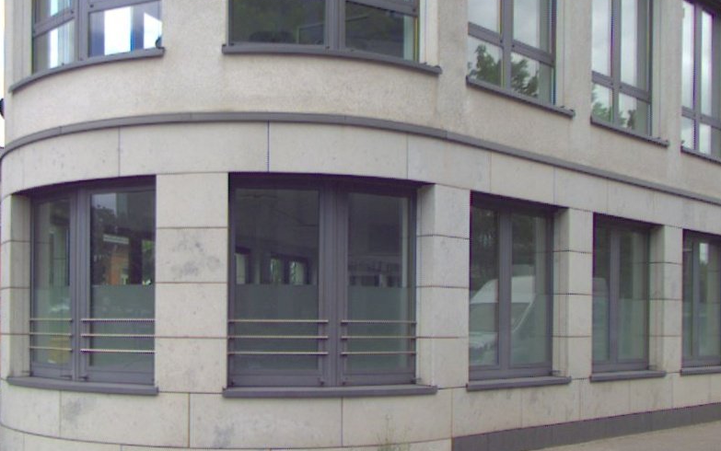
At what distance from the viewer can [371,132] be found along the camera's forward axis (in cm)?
899

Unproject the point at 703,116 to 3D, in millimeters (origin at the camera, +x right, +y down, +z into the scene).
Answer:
(5076, -1528, 15159)

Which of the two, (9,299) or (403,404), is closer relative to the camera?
(403,404)

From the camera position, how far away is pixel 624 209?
12.6 metres

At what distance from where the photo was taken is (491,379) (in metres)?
10.0

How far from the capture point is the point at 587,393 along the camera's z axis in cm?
1168

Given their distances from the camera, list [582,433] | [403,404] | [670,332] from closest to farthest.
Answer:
[403,404] < [582,433] < [670,332]

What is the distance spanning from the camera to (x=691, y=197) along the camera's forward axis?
14212 mm

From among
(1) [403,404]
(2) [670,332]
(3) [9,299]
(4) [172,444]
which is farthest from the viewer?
(2) [670,332]

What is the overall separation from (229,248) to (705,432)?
7.36 meters

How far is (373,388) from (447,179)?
222 centimetres

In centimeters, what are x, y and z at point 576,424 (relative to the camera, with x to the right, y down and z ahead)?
(255, 232, 1138)

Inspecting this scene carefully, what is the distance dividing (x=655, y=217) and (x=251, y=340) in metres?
7.15

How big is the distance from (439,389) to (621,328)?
14.4 feet

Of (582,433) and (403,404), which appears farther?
(582,433)

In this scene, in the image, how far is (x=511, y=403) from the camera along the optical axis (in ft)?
33.9

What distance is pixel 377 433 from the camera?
8807mm

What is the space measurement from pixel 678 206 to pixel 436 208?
564cm

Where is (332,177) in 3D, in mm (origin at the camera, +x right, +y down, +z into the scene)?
(-286, -446, 9006)

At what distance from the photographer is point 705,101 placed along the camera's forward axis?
15.1m

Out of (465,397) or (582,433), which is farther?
(582,433)

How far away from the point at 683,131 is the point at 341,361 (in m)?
7.44

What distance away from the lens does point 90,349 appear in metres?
8.90
